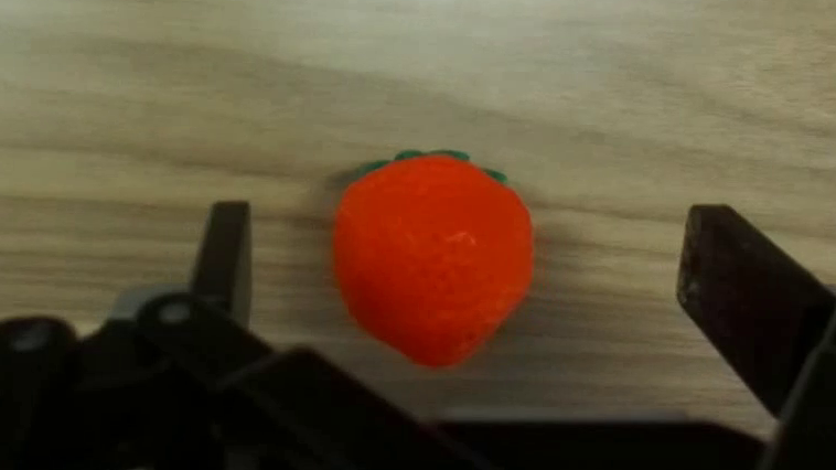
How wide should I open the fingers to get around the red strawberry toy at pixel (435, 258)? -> I'd put it at 0.044 m.
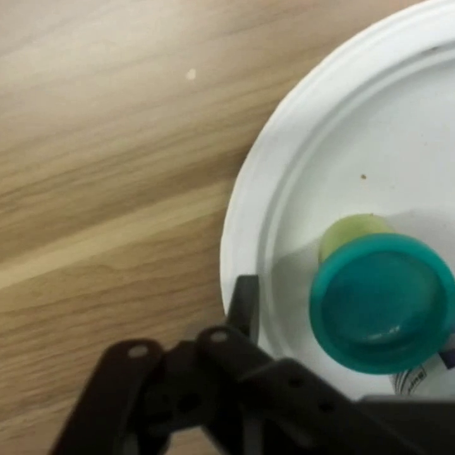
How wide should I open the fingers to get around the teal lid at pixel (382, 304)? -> I'd put it at 0.052 m.
